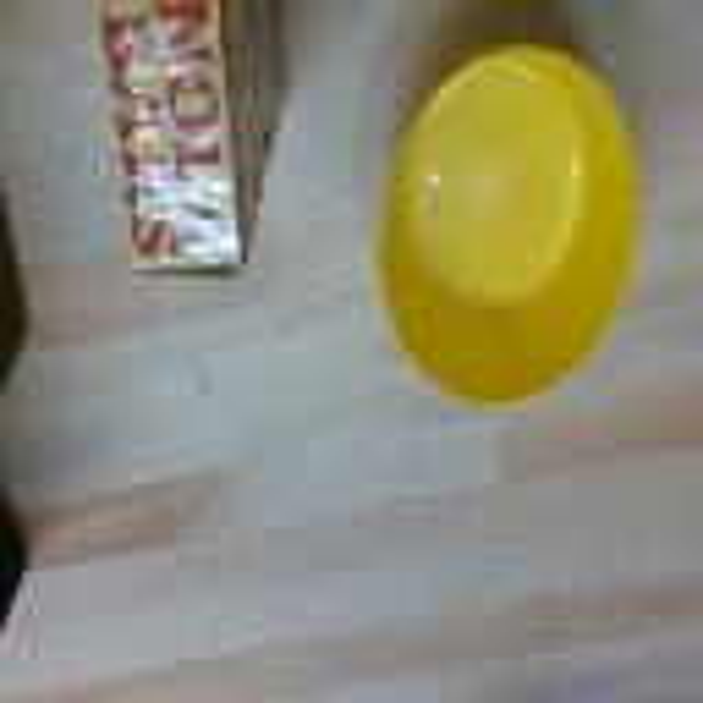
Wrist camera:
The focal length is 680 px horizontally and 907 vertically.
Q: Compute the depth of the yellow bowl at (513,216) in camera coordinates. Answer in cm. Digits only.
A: 32.0
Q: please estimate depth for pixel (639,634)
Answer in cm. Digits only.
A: 40.9
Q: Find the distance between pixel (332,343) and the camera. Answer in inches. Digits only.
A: 13.4
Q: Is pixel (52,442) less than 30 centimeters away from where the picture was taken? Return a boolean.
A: false
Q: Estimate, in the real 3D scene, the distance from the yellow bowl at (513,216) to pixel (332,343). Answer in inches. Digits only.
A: 3.9
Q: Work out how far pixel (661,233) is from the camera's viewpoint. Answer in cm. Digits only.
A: 32.5
